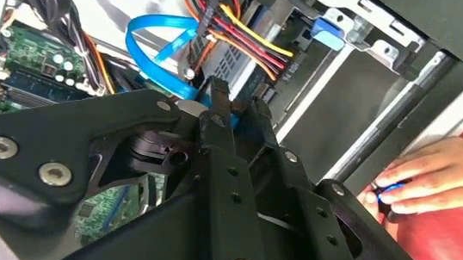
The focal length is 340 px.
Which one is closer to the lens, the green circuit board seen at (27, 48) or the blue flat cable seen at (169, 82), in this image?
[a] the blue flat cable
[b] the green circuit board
[a]
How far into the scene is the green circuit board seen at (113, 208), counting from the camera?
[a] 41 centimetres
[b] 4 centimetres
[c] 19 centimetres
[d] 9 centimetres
[a]
